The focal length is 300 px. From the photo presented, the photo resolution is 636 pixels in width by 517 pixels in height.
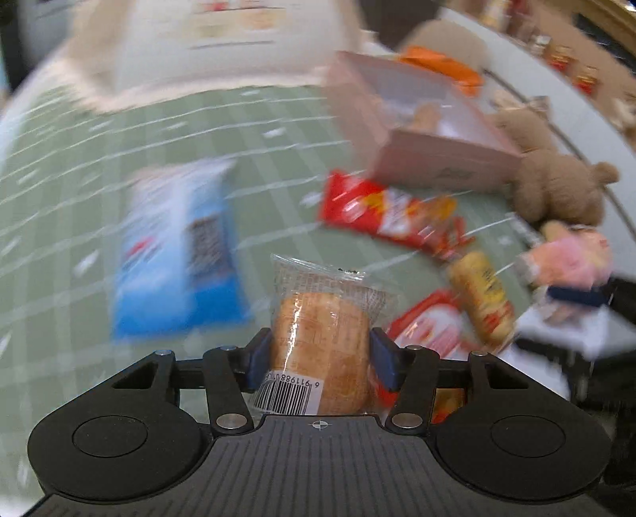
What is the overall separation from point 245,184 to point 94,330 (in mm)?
171

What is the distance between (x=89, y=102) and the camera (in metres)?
0.28

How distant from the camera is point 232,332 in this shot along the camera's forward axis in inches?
7.11

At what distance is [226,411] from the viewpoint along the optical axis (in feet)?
0.21

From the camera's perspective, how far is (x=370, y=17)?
1.38m

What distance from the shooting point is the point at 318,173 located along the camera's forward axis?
10.79 inches

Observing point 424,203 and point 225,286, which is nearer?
point 225,286

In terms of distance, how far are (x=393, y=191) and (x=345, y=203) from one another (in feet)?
0.18

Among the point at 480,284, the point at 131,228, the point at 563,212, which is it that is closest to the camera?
the point at 131,228

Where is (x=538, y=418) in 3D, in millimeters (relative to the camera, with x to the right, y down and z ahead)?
(54, 39, 50)

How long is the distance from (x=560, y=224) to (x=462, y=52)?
1.10 m

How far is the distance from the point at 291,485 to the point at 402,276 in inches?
8.01

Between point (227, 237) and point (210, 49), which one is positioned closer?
point (227, 237)

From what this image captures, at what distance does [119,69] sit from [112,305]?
0.33 m

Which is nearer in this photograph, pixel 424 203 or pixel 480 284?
pixel 480 284

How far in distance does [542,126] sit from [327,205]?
357 millimetres

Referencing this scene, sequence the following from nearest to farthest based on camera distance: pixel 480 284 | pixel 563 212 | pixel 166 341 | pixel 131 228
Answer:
pixel 166 341
pixel 131 228
pixel 480 284
pixel 563 212

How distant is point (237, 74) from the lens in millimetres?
340

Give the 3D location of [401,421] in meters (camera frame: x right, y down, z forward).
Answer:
(0.019, 0.037, 0.060)

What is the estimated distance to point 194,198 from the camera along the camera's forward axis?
8.28 inches

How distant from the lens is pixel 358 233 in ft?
0.80

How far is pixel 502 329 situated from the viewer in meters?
0.20

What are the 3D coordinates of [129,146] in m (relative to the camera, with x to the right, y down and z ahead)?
(-0.198, -0.122, 0.249)
